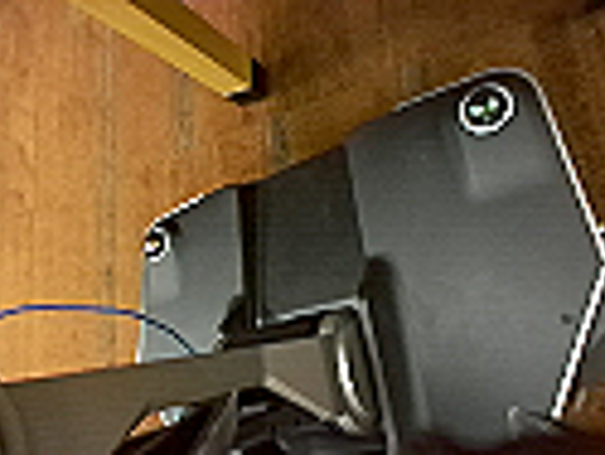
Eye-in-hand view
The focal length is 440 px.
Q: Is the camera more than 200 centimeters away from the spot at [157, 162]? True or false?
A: false
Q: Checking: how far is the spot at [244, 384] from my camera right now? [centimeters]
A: approx. 33.7 centimeters
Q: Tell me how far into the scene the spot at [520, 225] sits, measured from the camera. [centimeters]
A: approx. 42.1 centimeters
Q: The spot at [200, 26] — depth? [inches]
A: approx. 31.9 inches
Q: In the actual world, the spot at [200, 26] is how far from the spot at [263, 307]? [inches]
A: approx. 21.4 inches
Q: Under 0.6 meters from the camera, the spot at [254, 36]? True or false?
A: false
